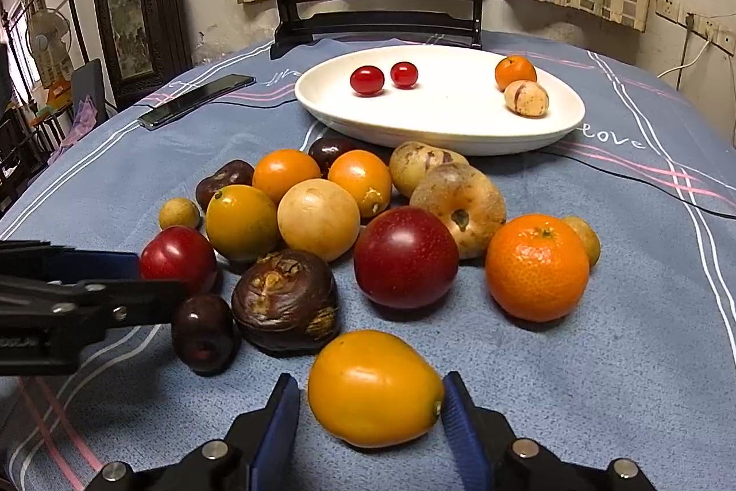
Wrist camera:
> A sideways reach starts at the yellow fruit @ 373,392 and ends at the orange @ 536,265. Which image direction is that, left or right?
right
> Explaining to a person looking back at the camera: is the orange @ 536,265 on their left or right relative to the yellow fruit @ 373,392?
left
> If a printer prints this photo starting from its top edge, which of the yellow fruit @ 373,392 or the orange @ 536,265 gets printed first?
the orange
